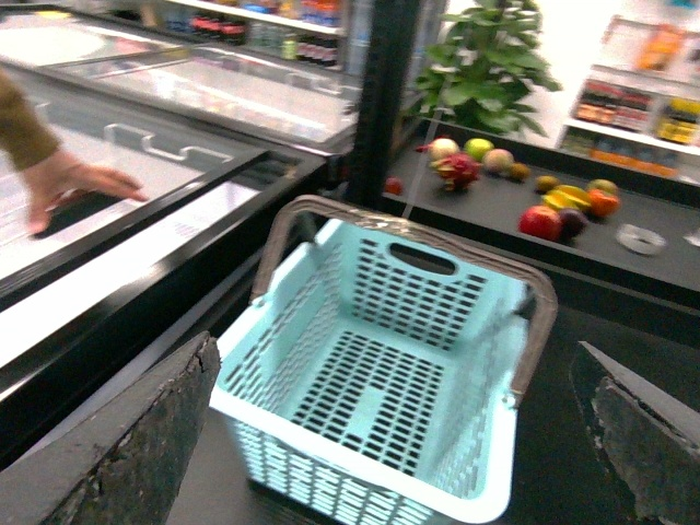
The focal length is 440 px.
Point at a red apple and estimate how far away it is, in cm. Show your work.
Location: (540, 221)
Edges: (522, 215), (561, 227)
Span in pixels = √((561 - 522)² + (227 - 215)²) = 41 px
Real span ≈ 9.7 cm
Distance = focal length × real span / span in pixels = 440 × 9.7 / 41 = 104.1 cm
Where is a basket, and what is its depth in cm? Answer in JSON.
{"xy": [380, 356], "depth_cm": 69.5}
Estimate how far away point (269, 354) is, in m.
0.50
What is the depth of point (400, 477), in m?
0.33
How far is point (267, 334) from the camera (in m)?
0.49
